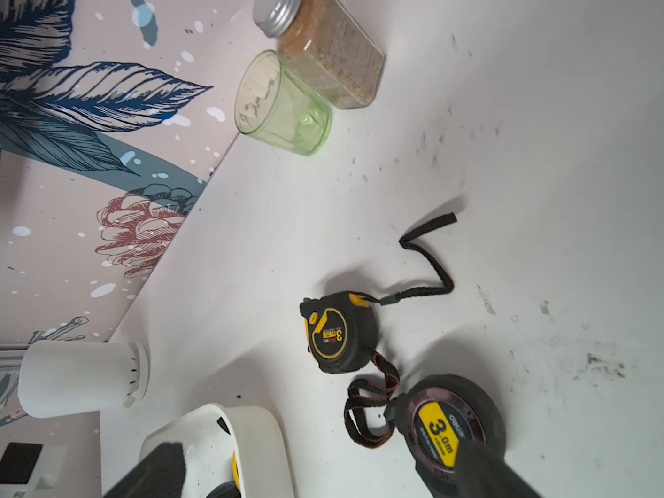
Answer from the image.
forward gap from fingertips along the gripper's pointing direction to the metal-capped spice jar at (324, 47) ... 23.3 centimeters
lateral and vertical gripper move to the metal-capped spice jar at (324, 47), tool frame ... 0.2 centimeters right, 12.8 centimeters up
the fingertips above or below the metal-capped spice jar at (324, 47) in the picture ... below
